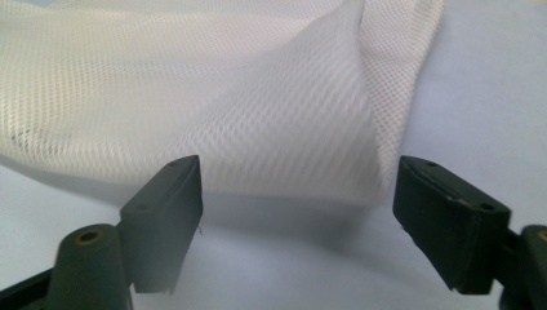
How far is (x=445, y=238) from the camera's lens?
74 millimetres

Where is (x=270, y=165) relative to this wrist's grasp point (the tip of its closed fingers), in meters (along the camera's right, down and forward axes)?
(-0.010, -0.002, 0.010)

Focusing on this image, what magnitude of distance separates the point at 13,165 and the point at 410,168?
0.761ft

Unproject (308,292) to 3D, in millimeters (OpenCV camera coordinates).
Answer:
(16, 62, 126)

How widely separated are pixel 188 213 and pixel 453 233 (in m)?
0.073

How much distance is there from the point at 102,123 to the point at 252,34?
133 millimetres

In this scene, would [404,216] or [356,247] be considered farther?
[356,247]

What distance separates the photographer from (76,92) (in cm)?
20.7

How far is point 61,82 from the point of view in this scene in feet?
0.692

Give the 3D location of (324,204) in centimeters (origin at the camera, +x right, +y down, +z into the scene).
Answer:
(2.8, 2.7, 15.2)

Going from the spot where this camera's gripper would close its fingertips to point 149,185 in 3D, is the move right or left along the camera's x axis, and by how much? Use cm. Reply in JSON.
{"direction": "left", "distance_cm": 4.3}

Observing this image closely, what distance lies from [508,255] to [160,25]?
28.0 cm

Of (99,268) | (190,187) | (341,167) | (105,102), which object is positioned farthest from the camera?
(105,102)

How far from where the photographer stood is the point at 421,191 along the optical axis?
0.083 metres

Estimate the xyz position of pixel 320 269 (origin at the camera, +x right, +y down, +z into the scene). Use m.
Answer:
(0.023, 0.054, 0.133)

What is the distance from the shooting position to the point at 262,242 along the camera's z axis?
0.141 m

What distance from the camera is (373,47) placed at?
20.9 cm

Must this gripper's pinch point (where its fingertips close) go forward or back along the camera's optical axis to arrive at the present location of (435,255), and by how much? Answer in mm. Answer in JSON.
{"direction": "back", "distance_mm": 34}

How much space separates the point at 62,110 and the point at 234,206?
0.146m

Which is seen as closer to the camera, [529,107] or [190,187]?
[190,187]

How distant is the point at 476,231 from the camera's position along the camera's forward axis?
0.067 meters

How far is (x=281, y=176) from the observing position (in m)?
0.123

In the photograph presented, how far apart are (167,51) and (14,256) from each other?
16.8 cm

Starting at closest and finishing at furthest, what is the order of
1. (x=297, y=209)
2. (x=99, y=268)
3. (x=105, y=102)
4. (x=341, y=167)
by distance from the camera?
(x=99, y=268)
(x=341, y=167)
(x=297, y=209)
(x=105, y=102)

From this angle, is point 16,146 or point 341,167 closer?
point 341,167

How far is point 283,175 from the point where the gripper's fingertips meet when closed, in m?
0.011

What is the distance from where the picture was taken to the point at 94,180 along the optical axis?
0.557ft
